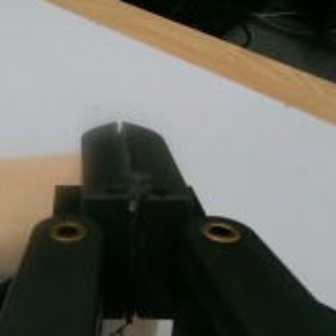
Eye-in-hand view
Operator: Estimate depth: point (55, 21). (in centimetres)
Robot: Roughly 43.8 cm from the viewpoint.
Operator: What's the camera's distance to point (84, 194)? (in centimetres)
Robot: It's 7.7 cm away.
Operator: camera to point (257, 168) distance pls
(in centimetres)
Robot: Looks like 32.1 cm.
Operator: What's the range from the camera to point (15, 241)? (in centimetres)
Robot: Estimated at 10.5 cm.
